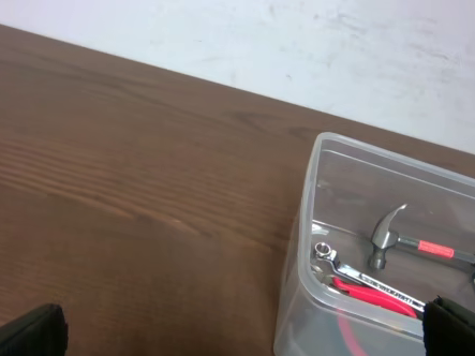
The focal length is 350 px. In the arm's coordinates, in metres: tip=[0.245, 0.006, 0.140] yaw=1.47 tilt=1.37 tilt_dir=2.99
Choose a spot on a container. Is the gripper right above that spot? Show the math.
Container: pixel (301, 290)
Spot straight below the gripper: below the image
Offset right in the image ≈ 0.043 m
Offset up in the image ≈ 0.062 m
Image right, in the arm's axes = (cos(yaw), sin(yaw)) = (cos(1.47), sin(1.47)) = (0.101, 0.995)
Image up, in the arm's axes = (-sin(yaw), cos(yaw)) = (-0.995, 0.101)
Move = offset right * image right + offset up * image up = 0.043 * (0.101, 0.995) + 0.062 * (-0.995, 0.101) = (-0.057, 0.049) m
Target = tip + move = (0.245, 0.006) + (-0.057, 0.049) = (0.188, 0.055) m
Length of the move = sqrt((-0.057)^2 + 0.049^2) = 0.075 m
Lined up (within 0.02 m)? 0.075 >= 0.02, so no
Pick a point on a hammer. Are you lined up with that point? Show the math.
Hammer: pixel (414, 246)
Spot straight below the gripper: below the image
Offset right in the image ≈ 0.198 m
Offset up in the image ≈ 0.189 m
Image right, in the arm's axes = (cos(yaw), sin(yaw)) = (cos(1.47), sin(1.47)) = (0.101, 0.995)
Image up, in the arm's axes = (-sin(yaw), cos(yaw)) = (-0.995, 0.101)
Move = offset right * image right + offset up * image up = 0.198 * (0.101, 0.995) + 0.189 * (-0.995, 0.101) = (-0.168, 0.216) m
Target = tip + move = (0.245, 0.006) + (-0.168, 0.216) = (0.077, 0.222) m
Length of the move = sqrt((-0.168)^2 + 0.216^2) = 0.274 m
Lined up (within 0.02 m)? 0.274 >= 0.02, so no
